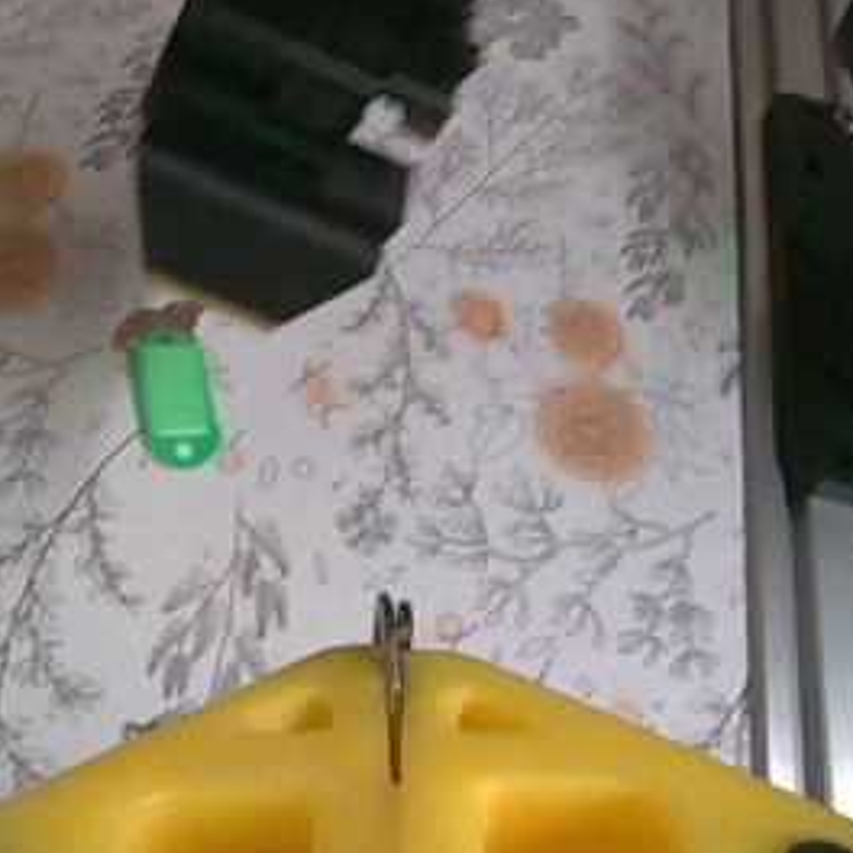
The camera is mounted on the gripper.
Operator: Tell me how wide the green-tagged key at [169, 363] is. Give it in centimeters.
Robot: 2.3
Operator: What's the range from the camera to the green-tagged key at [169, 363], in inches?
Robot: 15.5
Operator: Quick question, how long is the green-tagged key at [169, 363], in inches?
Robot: 1.7
